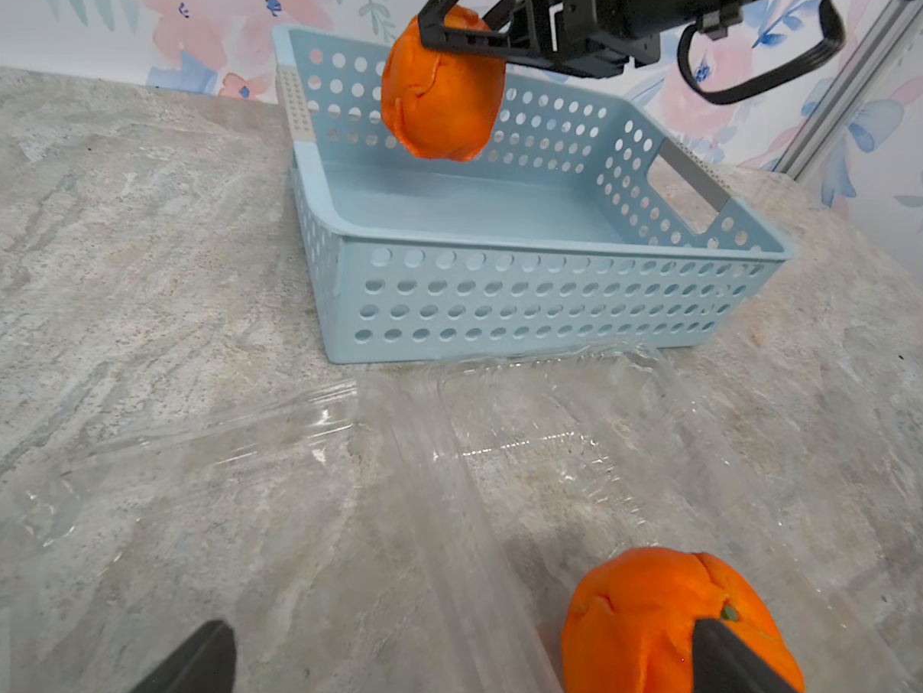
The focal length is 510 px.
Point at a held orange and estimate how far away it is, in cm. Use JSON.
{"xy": [440, 95], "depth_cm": 26.4}
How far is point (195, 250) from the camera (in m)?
0.292
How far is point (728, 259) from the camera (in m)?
0.302
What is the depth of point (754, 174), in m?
0.713
